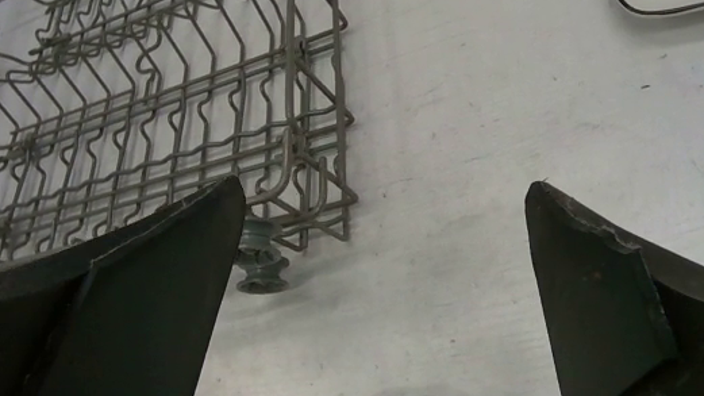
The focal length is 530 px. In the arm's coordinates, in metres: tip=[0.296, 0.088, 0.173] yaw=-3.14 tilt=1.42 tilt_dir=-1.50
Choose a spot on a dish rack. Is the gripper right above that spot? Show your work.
Dish rack: pixel (169, 61)
Going straight down, the gripper lands at: (512, 306)
Gap right in the picture ~ -0.286 m
Gap up in the picture ~ 0.230 m
Picture right, in the arm's axes = (cos(yaw), sin(yaw)) = (cos(-3.14), sin(-3.14)) = (-1.000, -0.002)
Picture up, in the arm's axes = (-sin(yaw), cos(yaw)) = (0.002, -1.000)
Move = gap right * picture right + gap up * picture up = -0.286 * (-1.000, -0.002) + 0.230 * (0.002, -1.000) = (0.286, -0.229) m
Target = tip + move = (0.296, 0.088) + (0.286, -0.229) = (0.582, -0.141) m
Distance to move = sqrt(0.286**2 + (-0.229)**2) = 0.366 m
Lined up (within 0.02 m)? 0.366 >= 0.02, so no
